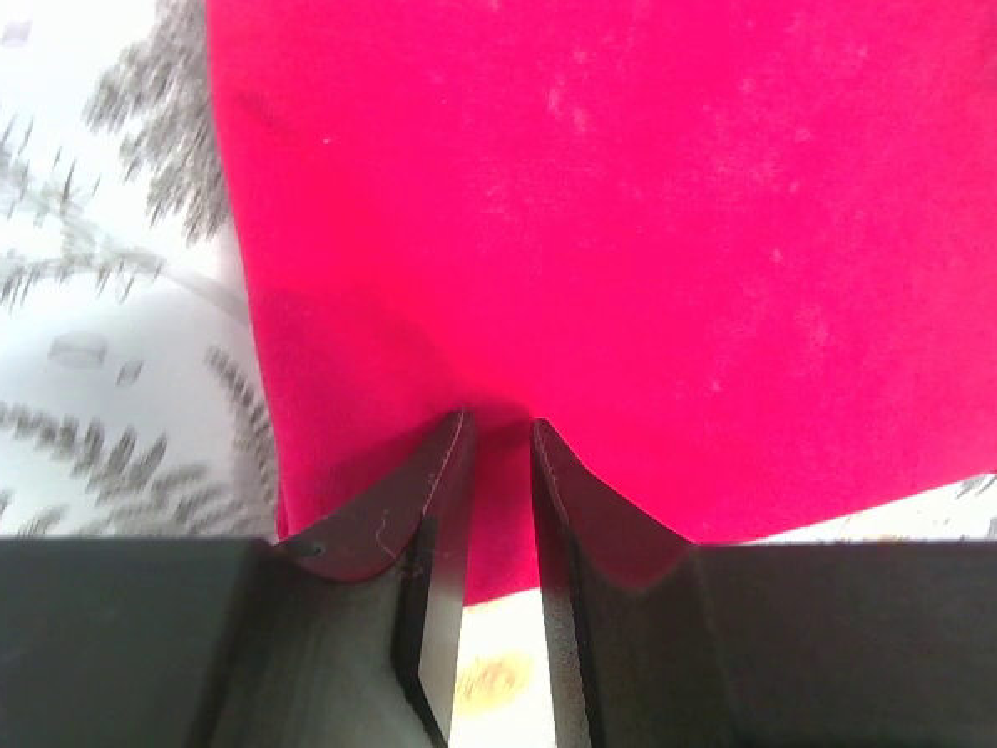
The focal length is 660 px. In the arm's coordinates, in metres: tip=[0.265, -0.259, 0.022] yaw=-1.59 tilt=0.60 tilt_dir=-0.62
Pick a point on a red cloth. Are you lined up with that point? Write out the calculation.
Red cloth: at (700, 204)
Going straight down, the gripper lands at: (493, 428)
Error right in the image ~ 0.050 m
Error up in the image ~ 0.048 m
Image right, in the arm's axes = (cos(yaw), sin(yaw)) = (cos(-1.59), sin(-1.59)) = (-0.019, -1.000)
Image up, in the arm's axes = (-sin(yaw), cos(yaw)) = (1.000, -0.019)
Move = error right * image right + error up * image up = 0.050 * (-0.019, -1.000) + 0.048 * (1.000, -0.019) = (0.047, -0.051) m
Goal = tip + move = (0.265, -0.259) + (0.047, -0.051) = (0.312, -0.310) m
Distance to move = sqrt(0.047**2 + (-0.051)**2) = 0.069 m
Lined up (within 0.02 m)? 0.069 >= 0.02, so no
